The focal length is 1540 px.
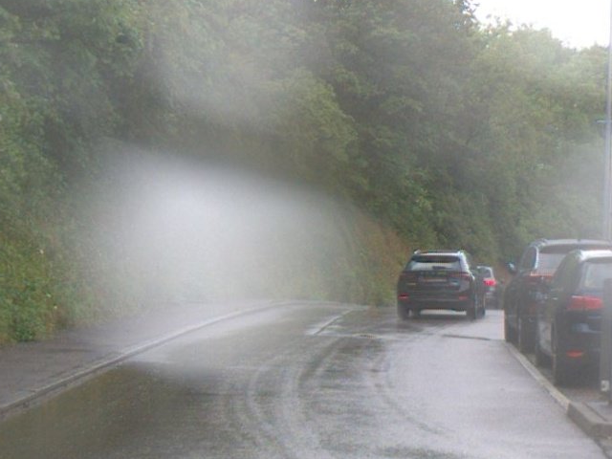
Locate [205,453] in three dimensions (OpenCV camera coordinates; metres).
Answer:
(-0.73, 1.55, 11.23)

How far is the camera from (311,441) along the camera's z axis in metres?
11.9

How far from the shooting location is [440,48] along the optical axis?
73230 mm

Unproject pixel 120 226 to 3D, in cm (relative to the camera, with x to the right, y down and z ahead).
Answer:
(-363, -6, 3048)

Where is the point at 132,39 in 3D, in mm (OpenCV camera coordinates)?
(-3040, -3182, 27381)

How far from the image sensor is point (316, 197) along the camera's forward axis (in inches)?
2509

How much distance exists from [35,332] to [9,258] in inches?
56.4

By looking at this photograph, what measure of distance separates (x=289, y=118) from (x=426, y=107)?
1940 cm

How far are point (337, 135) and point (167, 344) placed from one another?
42.8m

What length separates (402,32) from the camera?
72.9 meters

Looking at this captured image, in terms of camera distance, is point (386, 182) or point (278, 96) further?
point (386, 182)

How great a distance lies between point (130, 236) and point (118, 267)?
69.0 inches

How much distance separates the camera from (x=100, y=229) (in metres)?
28.0

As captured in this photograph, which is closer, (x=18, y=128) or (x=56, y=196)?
(x=18, y=128)

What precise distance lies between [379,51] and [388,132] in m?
3.62

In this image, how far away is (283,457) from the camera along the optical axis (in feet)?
35.9

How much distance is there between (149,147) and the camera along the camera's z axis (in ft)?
102

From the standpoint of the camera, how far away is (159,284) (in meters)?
31.6

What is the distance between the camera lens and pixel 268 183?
50.9m

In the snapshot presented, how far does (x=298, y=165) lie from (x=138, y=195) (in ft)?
69.1

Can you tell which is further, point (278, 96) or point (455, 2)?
point (455, 2)

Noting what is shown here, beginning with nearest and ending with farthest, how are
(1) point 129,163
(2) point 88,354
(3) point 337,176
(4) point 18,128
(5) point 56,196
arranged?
(2) point 88,354 → (4) point 18,128 → (5) point 56,196 → (1) point 129,163 → (3) point 337,176

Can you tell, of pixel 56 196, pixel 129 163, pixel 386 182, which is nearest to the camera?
pixel 56 196
